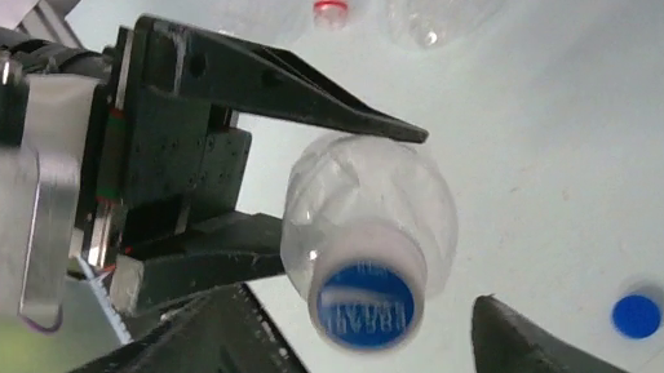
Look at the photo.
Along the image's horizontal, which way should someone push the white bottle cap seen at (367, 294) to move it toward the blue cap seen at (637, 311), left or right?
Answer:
Right.
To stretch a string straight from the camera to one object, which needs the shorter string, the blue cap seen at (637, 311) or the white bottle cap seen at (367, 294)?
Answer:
The white bottle cap.
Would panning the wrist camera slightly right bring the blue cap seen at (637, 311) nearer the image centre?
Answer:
Yes.
